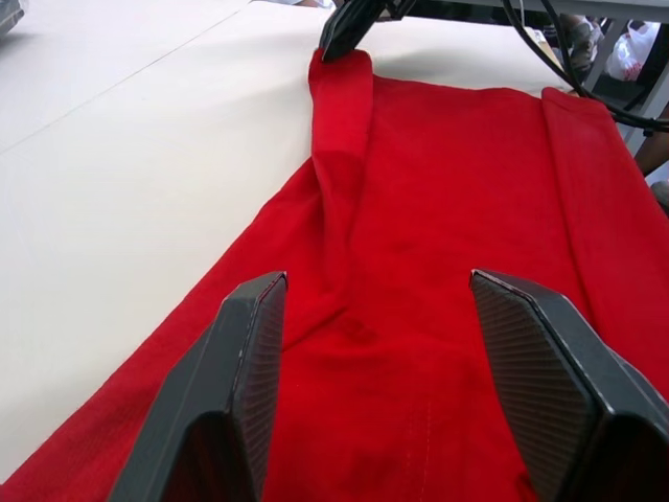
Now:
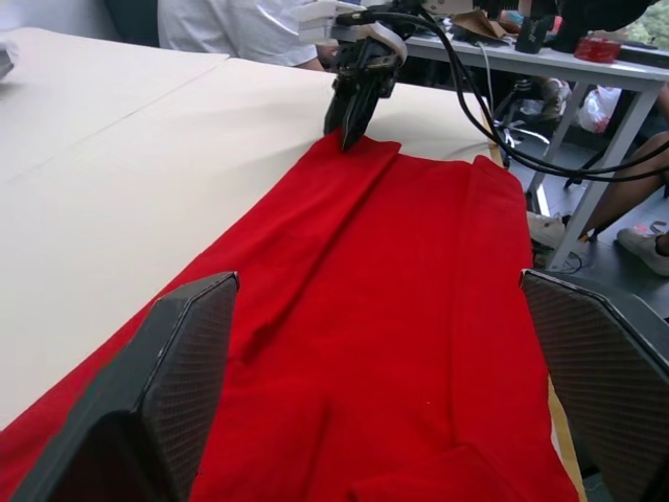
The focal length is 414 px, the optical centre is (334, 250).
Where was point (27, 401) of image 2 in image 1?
[88, 388]
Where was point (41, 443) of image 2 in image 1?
[115, 443]
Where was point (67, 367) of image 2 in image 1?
[129, 345]
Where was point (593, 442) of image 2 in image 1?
on the gripper
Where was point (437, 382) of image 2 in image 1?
hidden
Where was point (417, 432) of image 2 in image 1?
hidden
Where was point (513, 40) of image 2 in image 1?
out of view
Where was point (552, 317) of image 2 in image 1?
on the gripper
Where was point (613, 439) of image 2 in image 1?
on the gripper
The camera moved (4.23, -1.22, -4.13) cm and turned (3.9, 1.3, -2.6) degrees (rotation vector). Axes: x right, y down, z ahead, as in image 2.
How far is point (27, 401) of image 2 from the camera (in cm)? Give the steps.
In image 1: (88, 388)
Lens distortion: small
Corrected for the turn = (88, 388) rotated by (-3.9, -1.3, 2.6) degrees = (62, 410)
Parallax in x = 62 - 27 = 35 px
Pixels from centre = 62 - 334 = -272 px
Depth = (focal length · move right - pixels from centre · move ahead) / parallax = (414 · 4.23 - (-272) · (-4.13)) / 35 = (1751.22 - 1123.36) / 35 = 627.86 / 35 = 17.9 cm
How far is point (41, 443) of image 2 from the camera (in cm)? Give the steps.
In image 1: (115, 443)
Lens distortion: small
Corrected for the turn = (115, 443) rotated by (-3.9, -1.3, 2.6) degrees = (85, 470)
Parallax in x = 85 - 41 = 44 px
Pixels from centre = 85 - 334 = -249 px
Depth = (focal length · move right - pixels from centre · move ahead) / parallax = (414 · 4.23 - (-249) · (-4.13)) / 44 = (1751.22 - 1028.37) / 44 = 722.85 / 44 = 16.4 cm
